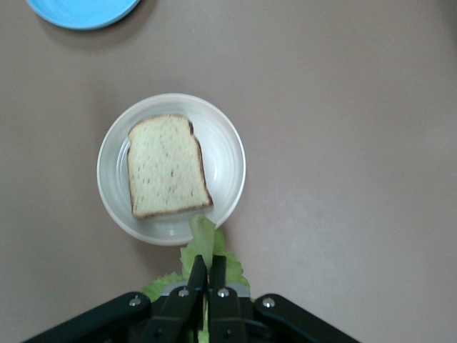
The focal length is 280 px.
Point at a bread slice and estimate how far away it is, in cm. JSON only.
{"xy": [167, 182], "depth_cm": 37.0}
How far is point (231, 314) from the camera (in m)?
0.100
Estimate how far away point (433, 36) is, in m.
0.395
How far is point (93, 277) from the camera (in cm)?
37.7
